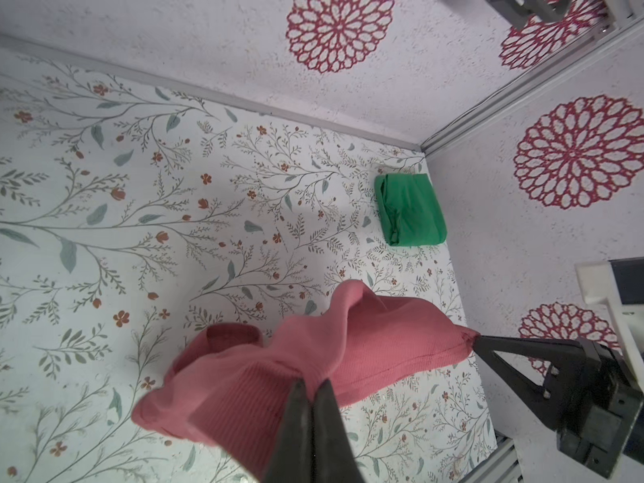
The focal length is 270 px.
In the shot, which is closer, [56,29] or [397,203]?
[56,29]

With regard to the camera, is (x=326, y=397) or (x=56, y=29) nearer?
(x=326, y=397)

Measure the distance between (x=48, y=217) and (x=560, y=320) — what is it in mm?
896

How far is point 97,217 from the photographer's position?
0.329m

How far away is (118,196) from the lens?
0.347m

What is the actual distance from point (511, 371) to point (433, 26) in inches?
19.69

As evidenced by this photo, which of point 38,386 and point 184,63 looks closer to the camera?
point 38,386

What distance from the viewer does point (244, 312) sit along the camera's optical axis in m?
0.395

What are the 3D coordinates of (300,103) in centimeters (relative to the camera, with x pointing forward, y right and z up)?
(55.8, -4.6, 26.7)

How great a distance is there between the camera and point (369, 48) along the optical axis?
475mm

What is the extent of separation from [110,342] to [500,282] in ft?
2.583

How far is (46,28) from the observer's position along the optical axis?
0.336 m

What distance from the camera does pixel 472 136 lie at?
2.379 ft

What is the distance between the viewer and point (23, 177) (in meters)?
0.301

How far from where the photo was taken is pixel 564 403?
0.754 feet

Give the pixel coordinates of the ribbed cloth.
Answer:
[269,377]

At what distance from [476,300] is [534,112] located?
1.444 ft

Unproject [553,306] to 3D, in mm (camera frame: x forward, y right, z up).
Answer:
(603, 504, -132)
